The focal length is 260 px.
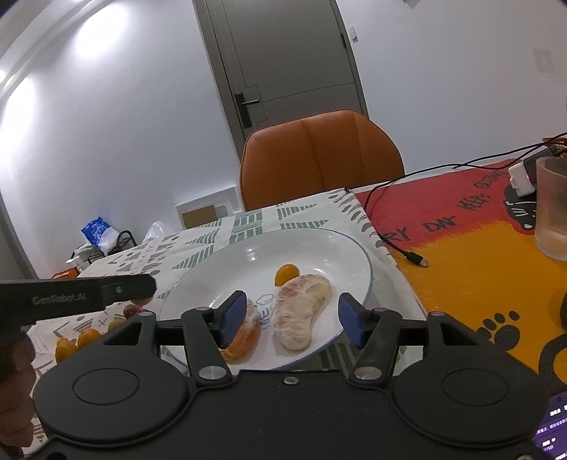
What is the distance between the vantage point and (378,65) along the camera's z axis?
1149mm

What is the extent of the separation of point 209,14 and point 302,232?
5.876 ft

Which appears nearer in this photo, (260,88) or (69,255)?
(260,88)

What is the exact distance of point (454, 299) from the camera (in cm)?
20.4

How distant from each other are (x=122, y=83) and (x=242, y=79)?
879 mm

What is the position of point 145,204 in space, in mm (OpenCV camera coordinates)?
(-1073, -215, 1729)

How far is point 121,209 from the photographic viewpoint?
172.7 cm

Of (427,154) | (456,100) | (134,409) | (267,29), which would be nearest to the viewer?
(134,409)

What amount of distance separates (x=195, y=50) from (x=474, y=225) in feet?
5.876

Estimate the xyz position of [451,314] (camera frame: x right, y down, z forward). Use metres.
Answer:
(0.138, 0.069, 0.190)

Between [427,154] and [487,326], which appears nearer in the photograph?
[487,326]

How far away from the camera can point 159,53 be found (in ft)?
4.269

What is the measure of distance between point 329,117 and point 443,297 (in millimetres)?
705

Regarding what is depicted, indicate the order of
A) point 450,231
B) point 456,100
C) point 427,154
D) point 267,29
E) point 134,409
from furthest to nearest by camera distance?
1. point 267,29
2. point 427,154
3. point 456,100
4. point 450,231
5. point 134,409

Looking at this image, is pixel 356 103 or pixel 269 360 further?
pixel 356 103

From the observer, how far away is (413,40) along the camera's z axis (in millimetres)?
750

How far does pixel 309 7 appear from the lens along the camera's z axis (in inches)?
49.36

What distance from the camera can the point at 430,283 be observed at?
0.233 meters

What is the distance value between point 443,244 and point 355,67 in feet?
5.296

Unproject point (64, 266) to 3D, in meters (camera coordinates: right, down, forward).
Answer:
(-2.181, 0.312, 1.835)

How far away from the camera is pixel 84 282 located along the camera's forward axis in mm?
111

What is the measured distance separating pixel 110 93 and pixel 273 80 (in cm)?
118.1

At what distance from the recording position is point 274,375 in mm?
57
